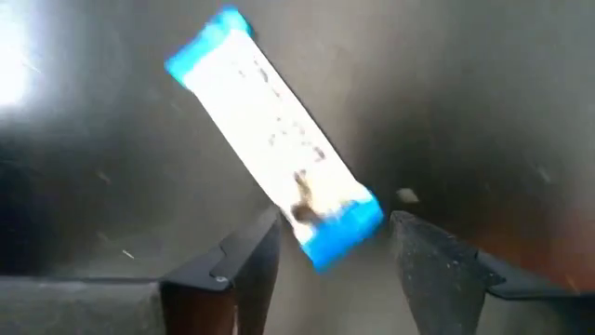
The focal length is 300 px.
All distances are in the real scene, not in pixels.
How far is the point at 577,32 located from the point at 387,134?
0.196ft

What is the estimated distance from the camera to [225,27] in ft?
0.34

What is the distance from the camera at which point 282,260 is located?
0.379 feet

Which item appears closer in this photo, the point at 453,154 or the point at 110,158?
the point at 453,154

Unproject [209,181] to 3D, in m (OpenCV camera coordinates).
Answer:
(-0.036, 0.004, 0.119)

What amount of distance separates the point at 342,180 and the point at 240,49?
0.189ft

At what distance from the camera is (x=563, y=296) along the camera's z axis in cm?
4.1

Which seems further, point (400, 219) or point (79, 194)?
point (79, 194)

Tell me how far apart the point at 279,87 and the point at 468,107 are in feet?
0.20

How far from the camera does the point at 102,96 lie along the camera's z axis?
4.96 inches

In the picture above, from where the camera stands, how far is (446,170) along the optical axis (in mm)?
98

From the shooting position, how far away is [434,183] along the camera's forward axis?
10.0cm

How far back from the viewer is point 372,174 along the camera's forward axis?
104 mm

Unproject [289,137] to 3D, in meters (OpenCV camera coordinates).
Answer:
(-0.004, -0.012, 0.105)

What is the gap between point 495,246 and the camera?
0.320ft

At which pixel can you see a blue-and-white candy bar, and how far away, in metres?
(275,137), 0.105 metres

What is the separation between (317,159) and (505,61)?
6.5 cm

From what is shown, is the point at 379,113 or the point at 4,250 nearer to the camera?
the point at 379,113
